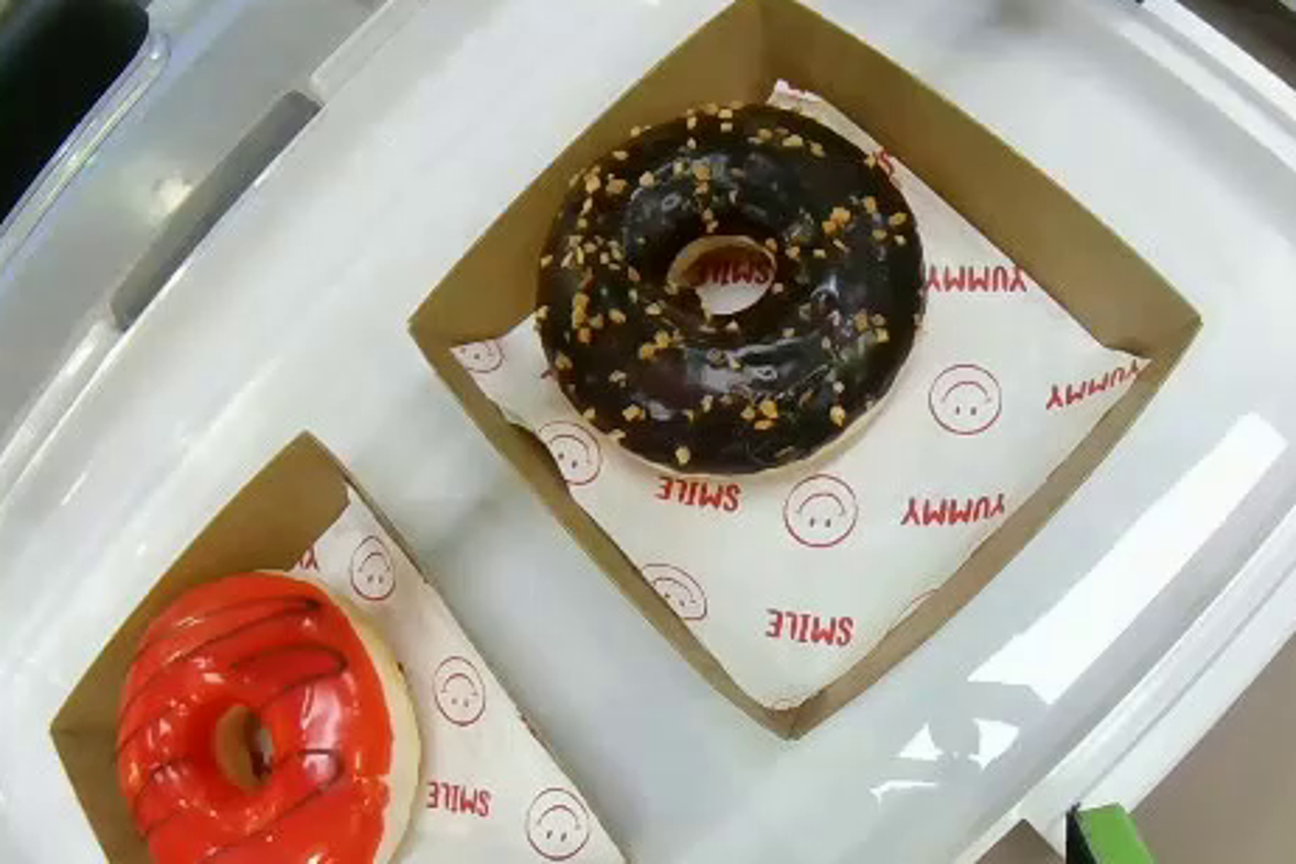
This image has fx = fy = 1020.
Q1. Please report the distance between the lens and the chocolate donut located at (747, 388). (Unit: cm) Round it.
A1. around 22 cm

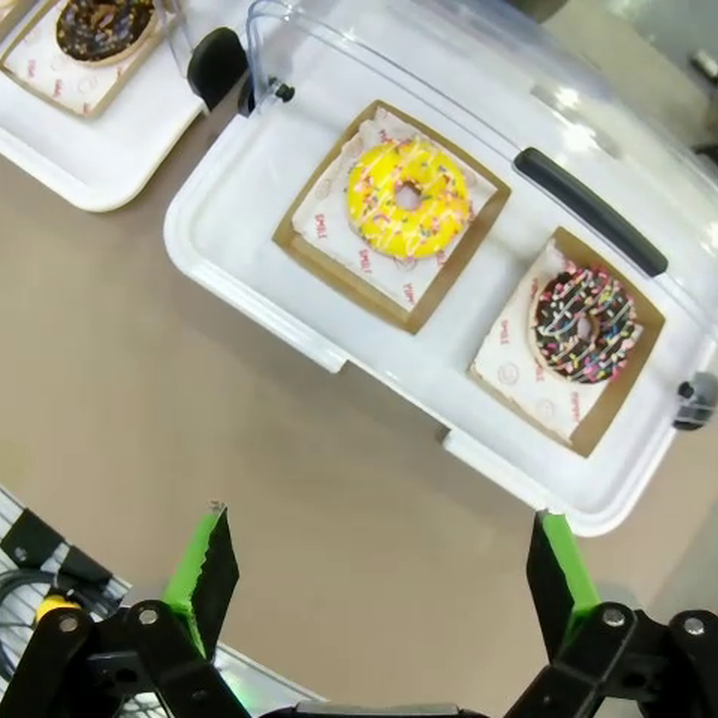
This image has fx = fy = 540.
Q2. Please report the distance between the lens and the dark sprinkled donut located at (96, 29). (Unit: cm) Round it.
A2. around 37 cm

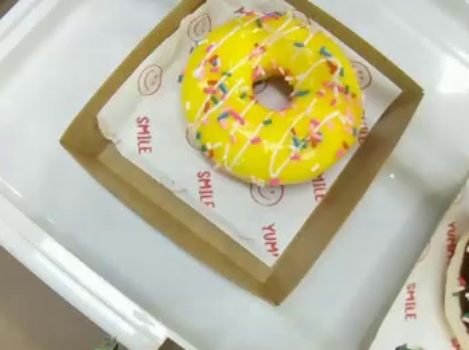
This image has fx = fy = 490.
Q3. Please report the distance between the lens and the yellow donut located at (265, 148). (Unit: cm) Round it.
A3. around 23 cm

